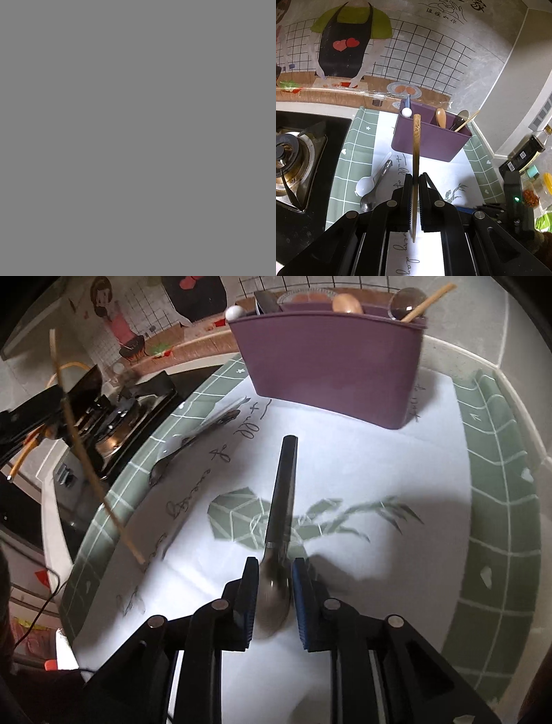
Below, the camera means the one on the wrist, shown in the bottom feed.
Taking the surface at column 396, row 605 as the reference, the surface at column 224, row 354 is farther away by 25.9 cm.
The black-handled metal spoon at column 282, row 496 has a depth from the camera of 15.9 cm.
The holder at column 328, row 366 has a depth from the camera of 14.8 cm.
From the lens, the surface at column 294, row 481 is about 16.7 cm away.
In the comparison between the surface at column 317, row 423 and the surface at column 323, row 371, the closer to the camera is the surface at column 323, row 371.
